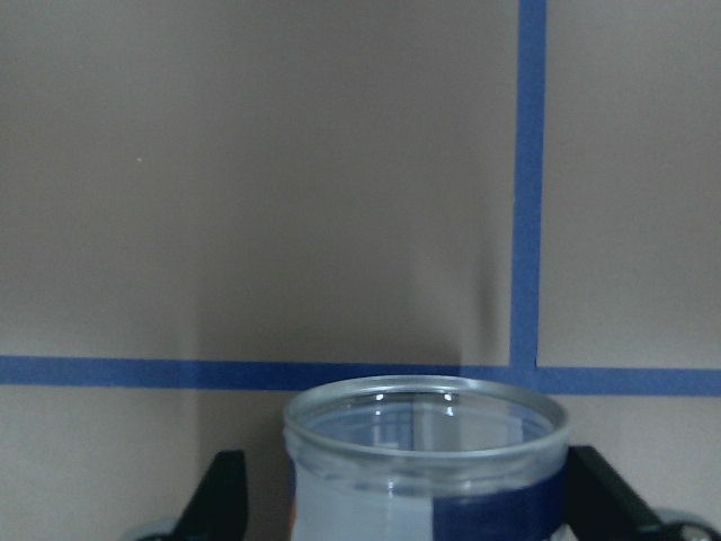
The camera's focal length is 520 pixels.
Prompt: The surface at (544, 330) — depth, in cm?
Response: 18.5

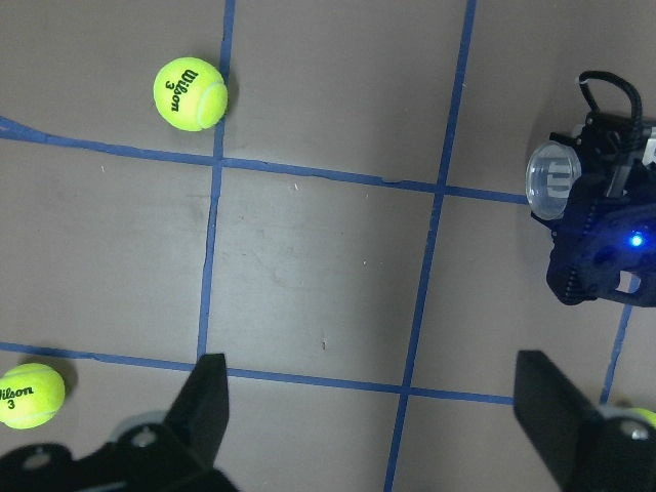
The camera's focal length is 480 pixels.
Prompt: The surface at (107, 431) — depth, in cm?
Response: 55.8

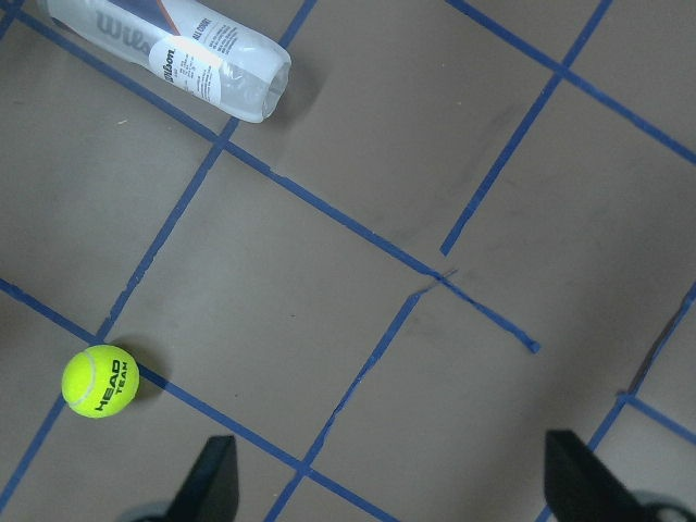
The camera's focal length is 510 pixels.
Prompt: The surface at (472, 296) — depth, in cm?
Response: 50.9

